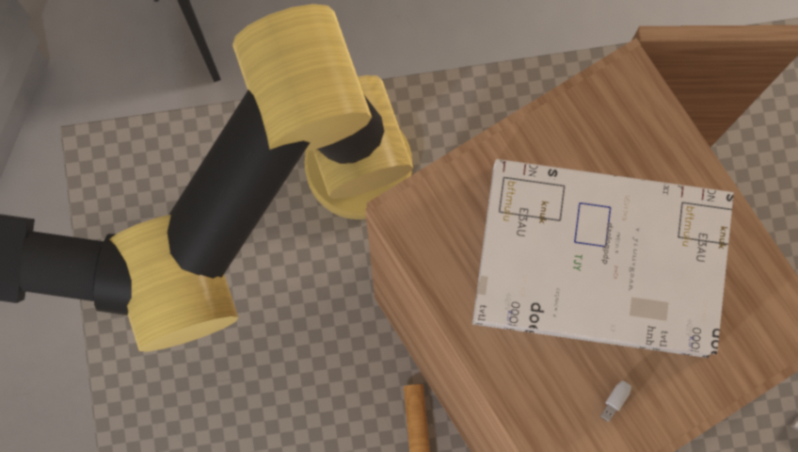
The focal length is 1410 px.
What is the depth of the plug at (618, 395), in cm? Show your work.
Actual size ≈ 3.4 cm
Endpoints: (604, 418), (626, 383)
Size in the image = √((626 − 604)² + (418 − 383)²) = 41 px
Depth = focal length × actual size ÷ size in the image = 1410 × 3.4 ÷ 41 = 116.9 cm
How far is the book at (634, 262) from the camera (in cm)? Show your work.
Actual size ≈ 20.0 cm
Endpoints: (484, 241), (725, 275)
Size in the image = √((725 − 484)² + (275 − 241)²) = 243 px
Depth = focal length × actual size ÷ size in the image = 1410 × 20.0 ÷ 243 = 116.0 cm
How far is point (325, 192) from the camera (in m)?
1.777
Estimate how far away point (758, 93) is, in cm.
139.9
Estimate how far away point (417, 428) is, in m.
1.735
